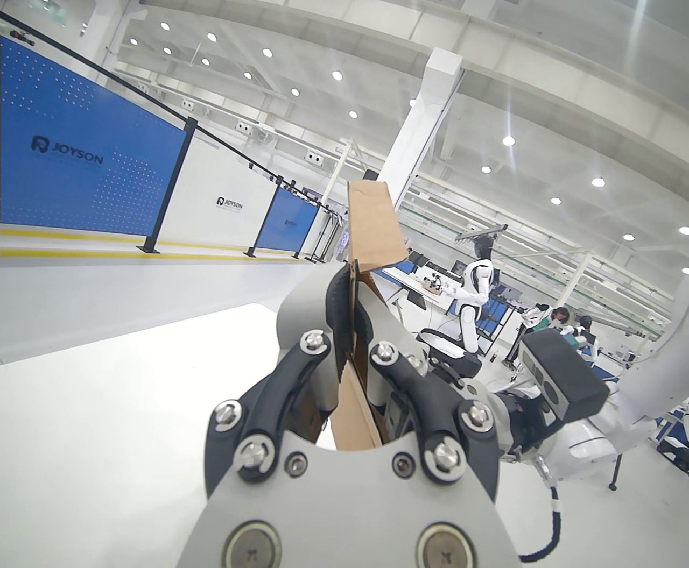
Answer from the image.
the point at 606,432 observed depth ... 0.25 metres
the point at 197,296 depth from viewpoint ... 2.07 metres
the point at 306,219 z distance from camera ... 4.70 metres
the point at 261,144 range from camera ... 5.48 metres
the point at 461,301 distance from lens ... 2.76 metres
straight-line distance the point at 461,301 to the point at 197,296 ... 2.54 metres
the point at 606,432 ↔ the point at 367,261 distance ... 0.35 metres
